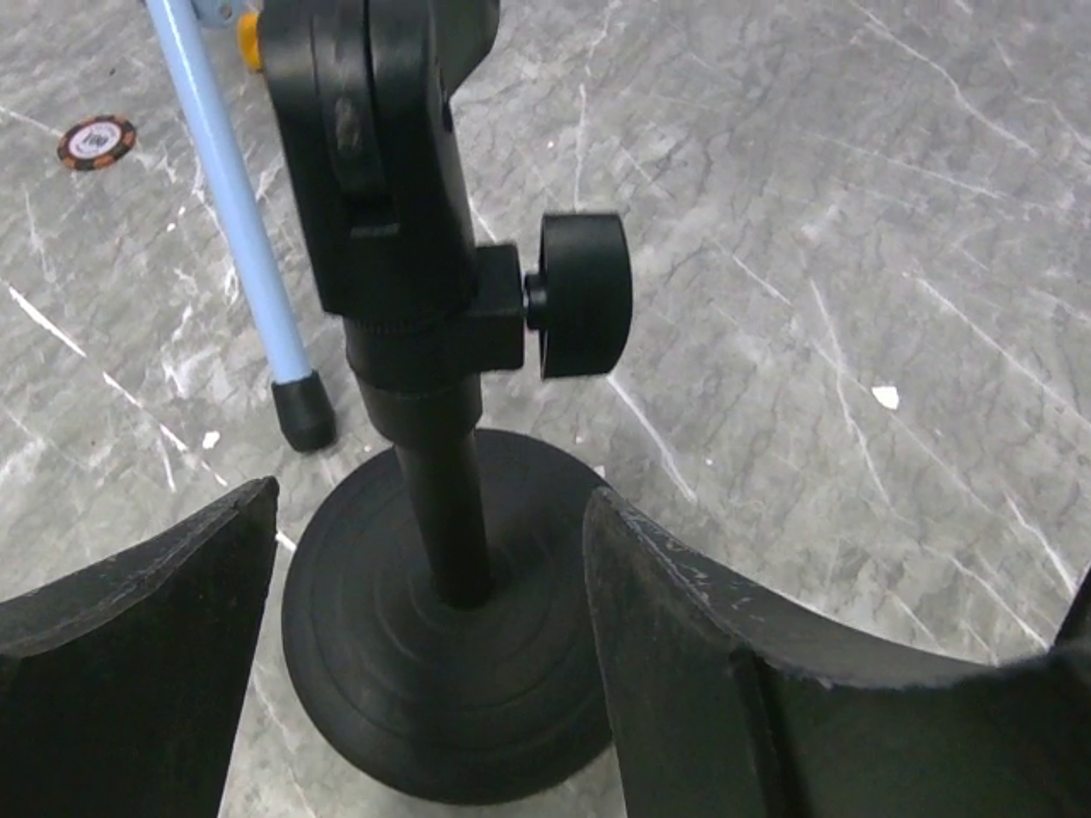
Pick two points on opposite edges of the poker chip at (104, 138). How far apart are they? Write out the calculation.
Real span ~ 3.9 cm
Edge pixels: (62, 160), (132, 125)
Span in pixels = sqrt((132 - 62)**2 + (160 - 125)**2) = 78 px
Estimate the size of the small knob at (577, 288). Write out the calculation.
Real span ~ 2.5 cm
Edge pixels: (577, 215), (577, 375)
Span in pixels = 375 - 215 = 160 px
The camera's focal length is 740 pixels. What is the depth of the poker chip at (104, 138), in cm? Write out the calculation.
Depth = focal length * real span / span in pixels = 740 * 3.9 / 78 = 37.0 cm
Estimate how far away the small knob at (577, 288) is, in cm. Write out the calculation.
Depth = focal length * real span / span in pixels = 740 * 2.5 / 160 = 11.6 cm
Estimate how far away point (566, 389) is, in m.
0.271
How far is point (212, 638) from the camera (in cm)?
11.0
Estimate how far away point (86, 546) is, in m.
0.258
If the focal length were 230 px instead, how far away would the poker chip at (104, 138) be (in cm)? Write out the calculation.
Depth = focal length * real span / span in pixels = 230 * 3.9 / 78 = 11.5 cm
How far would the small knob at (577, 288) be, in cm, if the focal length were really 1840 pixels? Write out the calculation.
Depth = focal length * real span / span in pixels = 1840 * 2.5 / 160 = 28.8 cm
